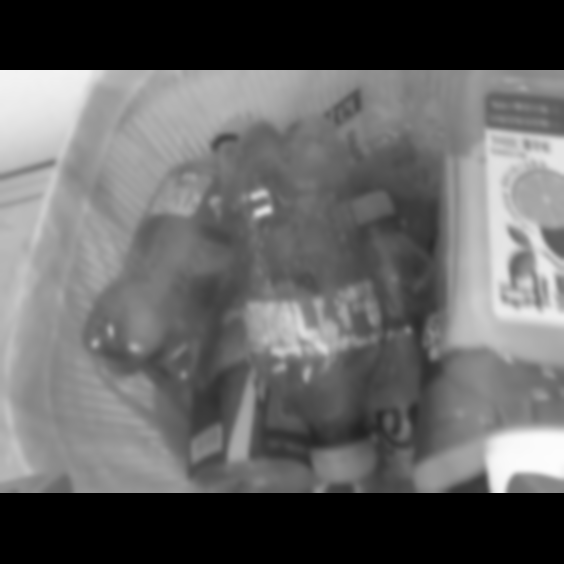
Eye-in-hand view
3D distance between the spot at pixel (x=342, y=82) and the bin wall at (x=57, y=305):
0.186 m
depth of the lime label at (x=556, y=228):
0.163 m
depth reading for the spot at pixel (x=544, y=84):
0.193 m
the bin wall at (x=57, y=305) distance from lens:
0.214 m
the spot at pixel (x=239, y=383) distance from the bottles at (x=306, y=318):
0.057 m
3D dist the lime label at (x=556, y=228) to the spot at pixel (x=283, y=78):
0.185 m
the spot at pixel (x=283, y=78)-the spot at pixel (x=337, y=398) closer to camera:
the spot at pixel (x=337, y=398)
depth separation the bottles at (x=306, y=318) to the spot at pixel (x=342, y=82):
0.076 m
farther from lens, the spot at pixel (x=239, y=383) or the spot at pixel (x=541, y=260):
the spot at pixel (x=239, y=383)
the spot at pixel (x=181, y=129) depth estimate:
0.295 m
